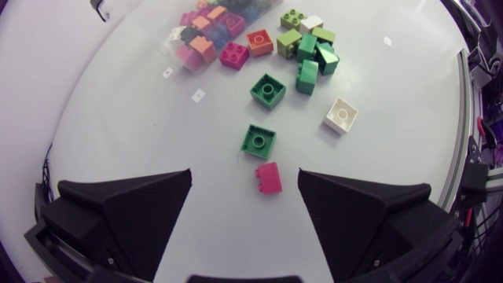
Prompt: Could you tell me the width of the small red brick at (x=268, y=177)? (in m)
Response: roughly 0.021 meters

Prompt: which of the small red brick at (x=268, y=177) and the dark green brick at (x=258, y=141) does the camera see from farther away
Response: the dark green brick

Prompt: Tell me how far into the scene the white brick at (x=340, y=115) sits, measured from the camera. (in m)
Response: roughly 0.185 meters

